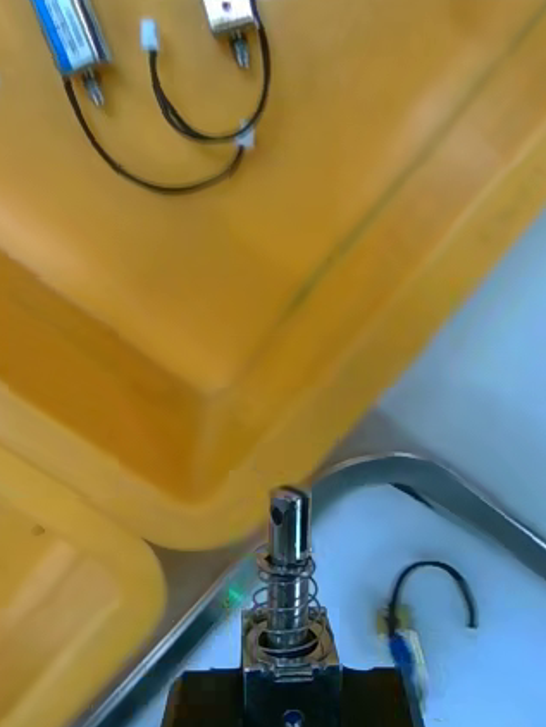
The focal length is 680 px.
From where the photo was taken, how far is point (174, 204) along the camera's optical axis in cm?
22.7

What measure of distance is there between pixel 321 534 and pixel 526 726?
0.453 feet

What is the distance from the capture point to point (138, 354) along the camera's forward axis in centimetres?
24.2

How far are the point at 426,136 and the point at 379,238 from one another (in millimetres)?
40

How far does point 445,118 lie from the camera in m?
0.217

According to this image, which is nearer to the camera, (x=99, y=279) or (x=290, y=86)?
(x=290, y=86)

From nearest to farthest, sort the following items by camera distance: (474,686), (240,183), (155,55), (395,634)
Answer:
1. (155,55)
2. (240,183)
3. (395,634)
4. (474,686)

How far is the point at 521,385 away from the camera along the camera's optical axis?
0.818 feet

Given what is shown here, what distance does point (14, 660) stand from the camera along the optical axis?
0.834ft

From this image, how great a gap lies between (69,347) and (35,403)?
0.131 ft

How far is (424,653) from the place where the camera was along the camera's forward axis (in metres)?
0.285

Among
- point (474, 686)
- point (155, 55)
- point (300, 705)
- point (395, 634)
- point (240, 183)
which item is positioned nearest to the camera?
point (300, 705)

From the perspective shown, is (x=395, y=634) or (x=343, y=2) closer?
(x=343, y=2)

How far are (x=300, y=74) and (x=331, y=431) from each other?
0.114 m

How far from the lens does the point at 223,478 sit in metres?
0.188

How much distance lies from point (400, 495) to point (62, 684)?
134mm

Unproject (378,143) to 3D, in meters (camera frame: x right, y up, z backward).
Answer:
(0.034, 0.071, -0.220)

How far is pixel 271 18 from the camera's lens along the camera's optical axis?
20.8 cm

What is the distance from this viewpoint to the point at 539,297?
23.9 centimetres

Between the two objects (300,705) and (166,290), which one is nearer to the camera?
(300,705)

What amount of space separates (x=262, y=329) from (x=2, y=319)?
85 millimetres

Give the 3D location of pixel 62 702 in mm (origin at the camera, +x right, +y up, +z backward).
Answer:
(-66, -106, -211)

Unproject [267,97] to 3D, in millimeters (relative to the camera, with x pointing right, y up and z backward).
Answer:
(-2, 84, -216)
